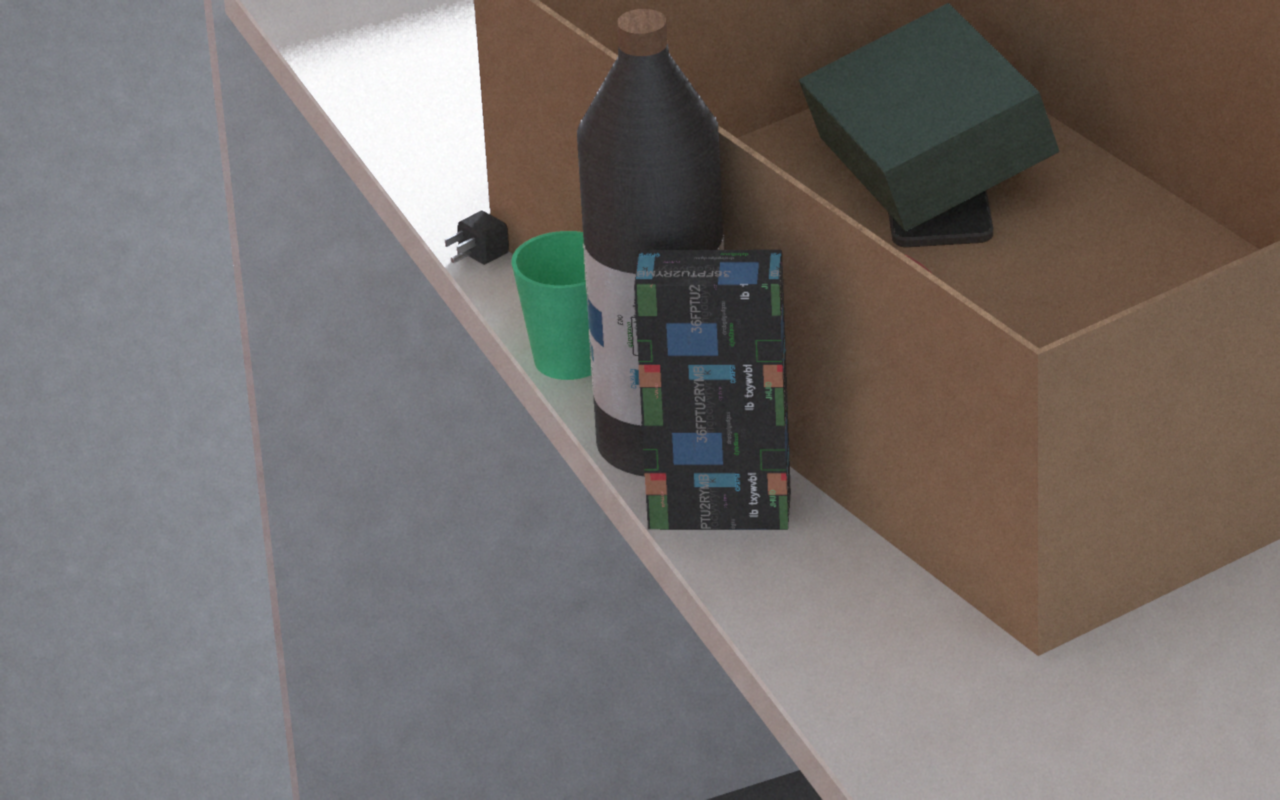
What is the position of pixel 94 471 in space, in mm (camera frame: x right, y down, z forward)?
(-533, 70, 4777)

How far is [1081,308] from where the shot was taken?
3256 mm

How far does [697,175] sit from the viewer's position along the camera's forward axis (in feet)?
9.872

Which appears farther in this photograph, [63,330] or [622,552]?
[63,330]

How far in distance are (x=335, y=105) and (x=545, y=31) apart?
36.9cm

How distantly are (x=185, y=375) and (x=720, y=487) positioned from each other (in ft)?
6.306

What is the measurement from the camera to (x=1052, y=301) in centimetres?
326.5

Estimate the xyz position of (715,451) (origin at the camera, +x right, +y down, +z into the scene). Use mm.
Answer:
(47, 32, 3039)

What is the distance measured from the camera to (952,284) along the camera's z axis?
328.7cm

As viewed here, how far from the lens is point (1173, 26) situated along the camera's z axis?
3294 millimetres

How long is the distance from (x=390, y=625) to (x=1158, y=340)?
131.0 centimetres

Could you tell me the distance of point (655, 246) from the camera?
3024 millimetres

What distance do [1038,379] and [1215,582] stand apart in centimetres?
24.1

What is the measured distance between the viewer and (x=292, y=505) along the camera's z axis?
3.963 meters

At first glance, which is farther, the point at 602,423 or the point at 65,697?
the point at 65,697

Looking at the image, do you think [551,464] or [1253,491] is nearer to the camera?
[1253,491]

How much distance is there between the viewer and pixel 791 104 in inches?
136.66
